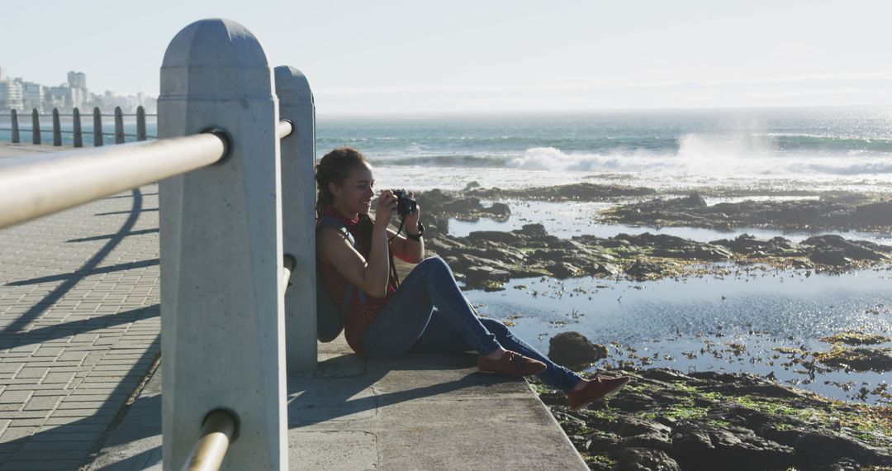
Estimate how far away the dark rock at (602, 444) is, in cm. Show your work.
Edges: (585, 442), (618, 442)
Real span ≈ 18.2 cm
Span in pixels = 618 - 585 = 33 px
Focal length ≈ 910 px
Distance from the camera = focal length * real span / span in pixels = 910 * 18.2 / 33 = 501.9 cm
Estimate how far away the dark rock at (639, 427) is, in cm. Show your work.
Edges: (614, 424), (671, 433)
Real span ≈ 34.1 cm
Span in pixels = sqrt((671 - 614)^2 + (433 - 424)^2) = 58 px
Distance from the camera = focal length * real span / span in pixels = 910 * 34.1 / 58 = 535.0 cm
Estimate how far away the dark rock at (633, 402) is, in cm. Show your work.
Edges: (612, 398), (657, 404)
Real span ≈ 32.4 cm
Span in pixels = sqrt((657 - 612)^2 + (404 - 398)^2) = 45 px
Distance from the camera = focal length * real span / span in pixels = 910 * 32.4 / 45 = 655.2 cm
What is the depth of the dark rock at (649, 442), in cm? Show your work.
Edges: (624, 438), (671, 444)
Real span ≈ 26.6 cm
Span in pixels = sqrt((671 - 624)^2 + (444 - 438)^2) = 47 px
Distance from the camera = focal length * real span / span in pixels = 910 * 26.6 / 47 = 515.0 cm
